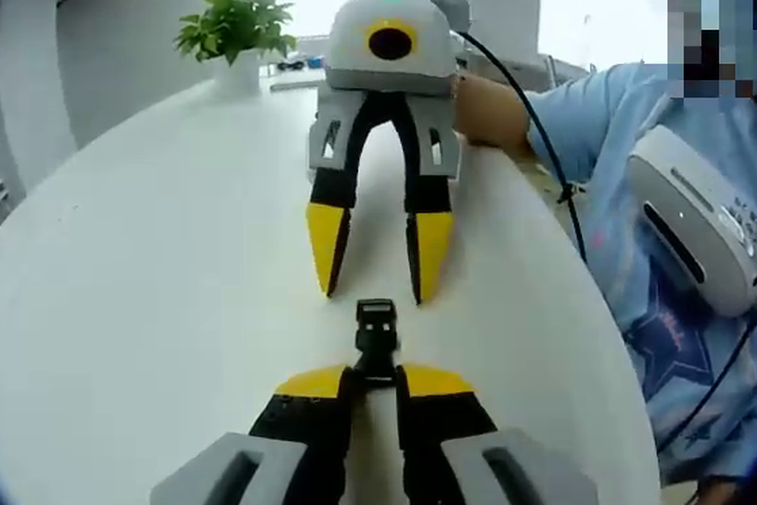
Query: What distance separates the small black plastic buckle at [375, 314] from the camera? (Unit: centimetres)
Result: Around 14.6 centimetres
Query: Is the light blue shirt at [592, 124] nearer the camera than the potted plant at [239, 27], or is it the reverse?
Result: The light blue shirt
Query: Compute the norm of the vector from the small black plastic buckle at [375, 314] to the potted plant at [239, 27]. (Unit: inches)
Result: Around 32.0 inches
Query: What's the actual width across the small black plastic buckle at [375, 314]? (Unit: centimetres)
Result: Around 2.1 centimetres
